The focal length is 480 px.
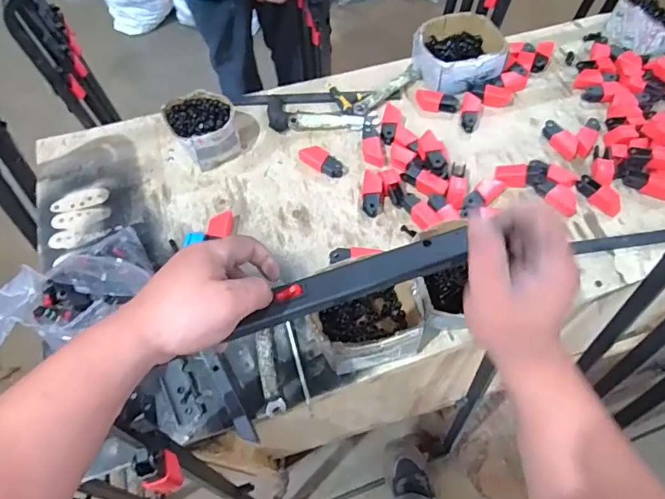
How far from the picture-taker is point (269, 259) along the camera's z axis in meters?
0.447

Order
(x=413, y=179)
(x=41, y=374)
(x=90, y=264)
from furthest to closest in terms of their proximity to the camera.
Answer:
(x=413, y=179) > (x=90, y=264) > (x=41, y=374)

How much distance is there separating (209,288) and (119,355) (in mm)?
71

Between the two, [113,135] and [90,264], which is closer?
[90,264]

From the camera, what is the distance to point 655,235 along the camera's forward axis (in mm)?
773

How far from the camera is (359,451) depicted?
1.357m

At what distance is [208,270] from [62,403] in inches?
4.87

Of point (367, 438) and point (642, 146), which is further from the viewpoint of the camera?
point (367, 438)

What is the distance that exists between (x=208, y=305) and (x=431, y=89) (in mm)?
822

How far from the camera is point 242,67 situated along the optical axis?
147.8cm

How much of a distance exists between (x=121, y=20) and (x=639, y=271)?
2.597m

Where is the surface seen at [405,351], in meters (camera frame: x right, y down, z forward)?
(0.107, 0.147, 0.699)

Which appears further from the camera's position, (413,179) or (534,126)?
(534,126)

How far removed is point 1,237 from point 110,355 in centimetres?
196.0

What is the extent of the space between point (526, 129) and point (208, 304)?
834mm

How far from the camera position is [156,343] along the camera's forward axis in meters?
0.347

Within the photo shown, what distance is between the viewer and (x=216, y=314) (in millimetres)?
356

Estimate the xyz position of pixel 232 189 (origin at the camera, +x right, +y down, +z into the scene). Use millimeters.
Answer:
(-181, -110, 884)

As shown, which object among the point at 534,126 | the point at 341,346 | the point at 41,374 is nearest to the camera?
the point at 41,374

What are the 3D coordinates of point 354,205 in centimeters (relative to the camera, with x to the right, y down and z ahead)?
(4.1, -8.0, 86.5)

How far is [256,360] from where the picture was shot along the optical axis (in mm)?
729

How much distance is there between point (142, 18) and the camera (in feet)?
8.108

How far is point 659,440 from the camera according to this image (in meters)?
1.528
